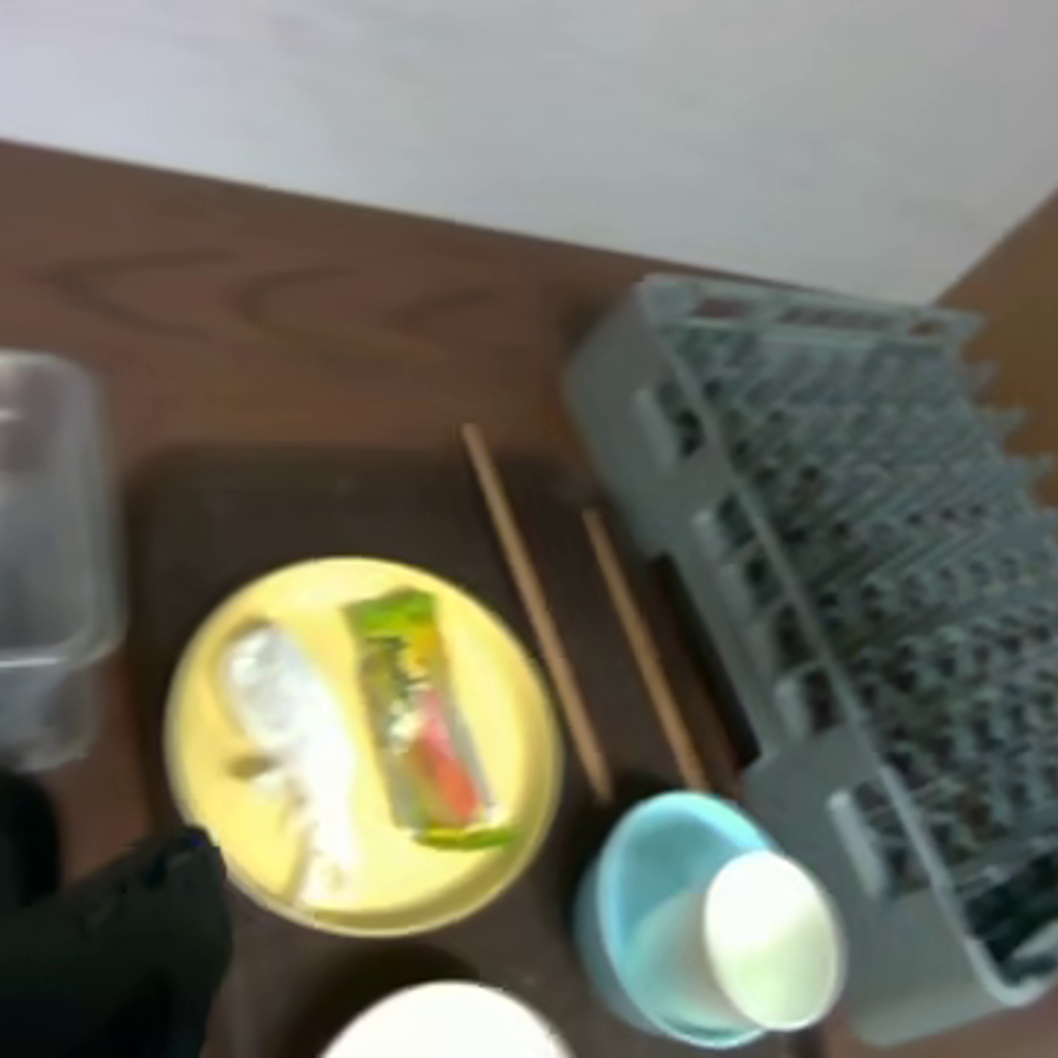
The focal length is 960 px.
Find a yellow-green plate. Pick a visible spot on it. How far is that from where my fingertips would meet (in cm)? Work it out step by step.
Where the fingertips would meet: at (641, 868), depth ≈ 9.5 cm
Yellow-green plate: at (424, 886), depth ≈ 44.2 cm
Ahead = object depth − fingertip depth = 44.2 − 9.5 = 34.7 cm
Right of the fingertips ≈ -10.4 cm
Down from the fingertips ≈ 13.2 cm
Straight-line distance = √(ahead² + right² + down²) = √(34.7² + (-10.4)² + 13.2²) = 38.6 cm
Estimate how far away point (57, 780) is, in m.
0.384
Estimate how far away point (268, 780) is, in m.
0.426
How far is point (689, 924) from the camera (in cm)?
42.6
